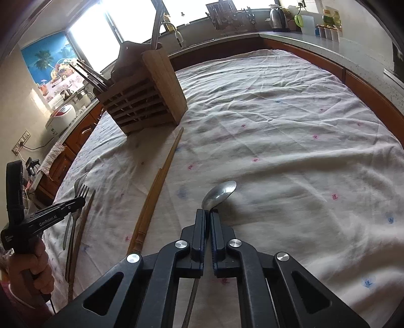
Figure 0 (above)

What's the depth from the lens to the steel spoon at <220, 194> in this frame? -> about 4.8 inches
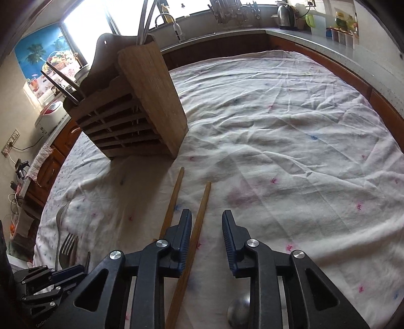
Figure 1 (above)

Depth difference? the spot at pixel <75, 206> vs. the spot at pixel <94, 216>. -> about 1.0 inches
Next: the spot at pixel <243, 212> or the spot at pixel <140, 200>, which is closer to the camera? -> the spot at pixel <243, 212>
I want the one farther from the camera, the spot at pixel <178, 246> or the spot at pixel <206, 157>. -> the spot at pixel <206, 157>
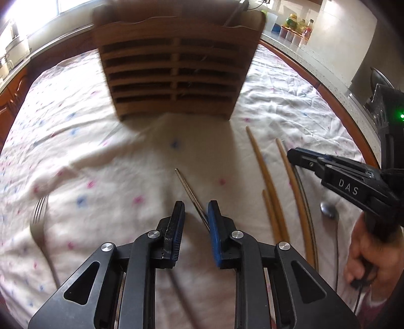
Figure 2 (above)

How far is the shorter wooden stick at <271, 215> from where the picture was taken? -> about 5.1 inches
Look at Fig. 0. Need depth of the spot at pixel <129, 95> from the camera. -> about 8.5 inches
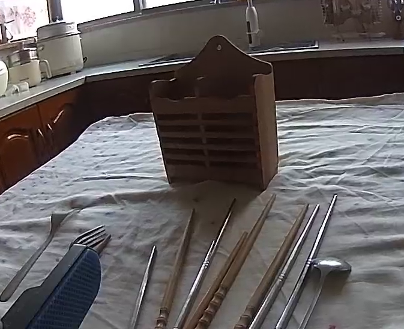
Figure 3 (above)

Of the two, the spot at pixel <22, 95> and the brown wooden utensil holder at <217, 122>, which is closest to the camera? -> the brown wooden utensil holder at <217, 122>
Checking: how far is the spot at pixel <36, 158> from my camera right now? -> about 54.5 inches
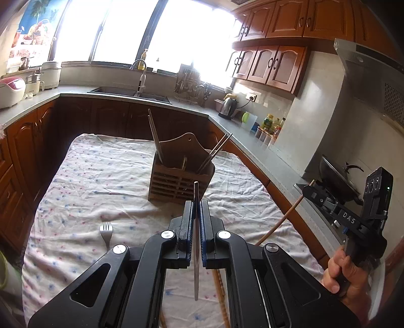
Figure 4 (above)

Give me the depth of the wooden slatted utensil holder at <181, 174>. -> about 14.4 inches
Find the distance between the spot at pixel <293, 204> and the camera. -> about 21.5 inches
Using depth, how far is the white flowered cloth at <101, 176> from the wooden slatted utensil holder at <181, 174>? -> about 9.7 inches
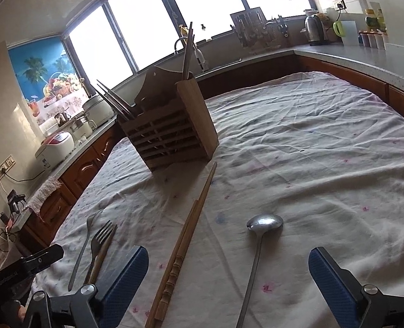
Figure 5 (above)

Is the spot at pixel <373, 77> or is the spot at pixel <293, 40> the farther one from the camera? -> the spot at pixel <293, 40>
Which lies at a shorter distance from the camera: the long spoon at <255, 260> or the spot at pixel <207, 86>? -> the long spoon at <255, 260>
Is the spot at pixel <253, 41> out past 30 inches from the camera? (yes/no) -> yes
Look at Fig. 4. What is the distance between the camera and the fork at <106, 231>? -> about 10.5 inches
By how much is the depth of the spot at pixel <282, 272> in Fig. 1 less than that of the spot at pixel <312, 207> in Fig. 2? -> 3.0 inches
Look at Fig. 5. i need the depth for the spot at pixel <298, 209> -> about 6.9 inches
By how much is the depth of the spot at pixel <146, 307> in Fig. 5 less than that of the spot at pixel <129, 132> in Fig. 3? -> 24.9 inches
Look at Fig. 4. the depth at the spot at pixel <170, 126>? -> about 53.8 inches
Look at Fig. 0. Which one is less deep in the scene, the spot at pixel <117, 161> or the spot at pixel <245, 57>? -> the spot at pixel <117, 161>
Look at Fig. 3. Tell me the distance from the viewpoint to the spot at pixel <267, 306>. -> about 10.3 inches
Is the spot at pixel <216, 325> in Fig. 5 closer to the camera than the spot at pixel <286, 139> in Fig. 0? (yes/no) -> yes
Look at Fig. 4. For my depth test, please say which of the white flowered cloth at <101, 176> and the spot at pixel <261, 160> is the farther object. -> the spot at pixel <261, 160>
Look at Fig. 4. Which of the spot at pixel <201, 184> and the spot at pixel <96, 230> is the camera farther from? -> the spot at pixel <201, 184>
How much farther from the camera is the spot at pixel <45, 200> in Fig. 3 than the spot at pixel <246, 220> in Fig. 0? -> 15.2 inches
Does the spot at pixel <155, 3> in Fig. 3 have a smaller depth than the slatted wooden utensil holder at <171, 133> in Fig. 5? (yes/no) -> no
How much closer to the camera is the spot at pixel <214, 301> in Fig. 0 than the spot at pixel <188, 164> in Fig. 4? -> 12.7 inches
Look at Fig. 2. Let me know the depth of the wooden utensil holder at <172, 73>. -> about 5.0 inches
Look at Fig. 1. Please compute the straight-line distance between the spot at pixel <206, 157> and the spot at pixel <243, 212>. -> about 3.0 inches
